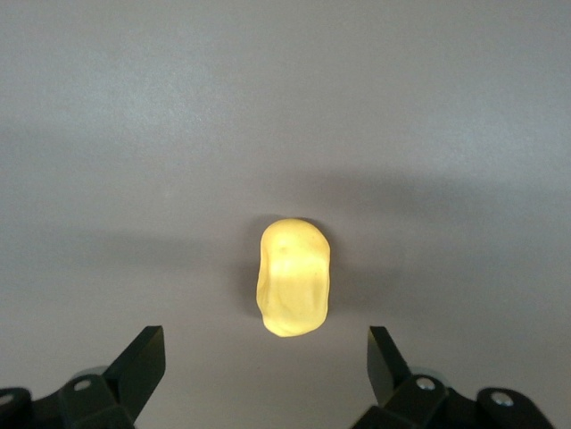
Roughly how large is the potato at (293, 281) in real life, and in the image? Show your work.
Actual span ≈ 8.5 cm
Endpoints: (293, 218), (293, 336)
Span in pixels = 336 - 218 = 118 px
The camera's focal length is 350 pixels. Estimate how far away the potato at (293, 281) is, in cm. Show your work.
Distance = focal length * actual span / span in pixels = 350 * 8.5 / 118 = 25.2 cm
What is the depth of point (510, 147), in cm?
27.1
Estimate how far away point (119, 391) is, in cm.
11.3
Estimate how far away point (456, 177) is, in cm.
27.6
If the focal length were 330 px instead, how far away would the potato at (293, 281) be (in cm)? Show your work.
Distance = focal length * actual span / span in pixels = 330 * 8.5 / 118 = 23.8 cm
